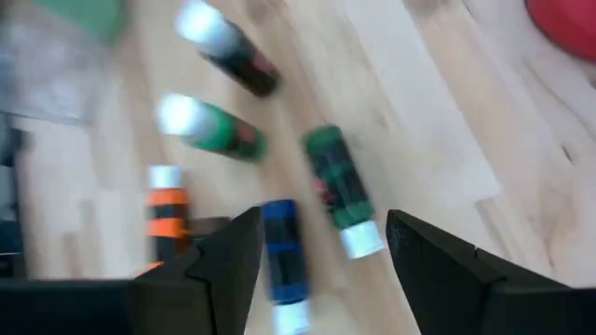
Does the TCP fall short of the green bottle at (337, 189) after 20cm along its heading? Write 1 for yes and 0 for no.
0
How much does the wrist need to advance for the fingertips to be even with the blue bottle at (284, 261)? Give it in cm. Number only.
9.1
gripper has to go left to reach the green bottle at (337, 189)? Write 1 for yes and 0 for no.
0
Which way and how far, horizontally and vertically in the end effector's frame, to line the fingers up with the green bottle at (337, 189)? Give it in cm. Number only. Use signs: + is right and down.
1.7, 3.4
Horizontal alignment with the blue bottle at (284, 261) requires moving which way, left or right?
left
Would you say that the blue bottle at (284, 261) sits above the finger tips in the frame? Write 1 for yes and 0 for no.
0
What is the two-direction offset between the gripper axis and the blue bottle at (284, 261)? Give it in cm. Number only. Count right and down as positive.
-2.2, 8.7
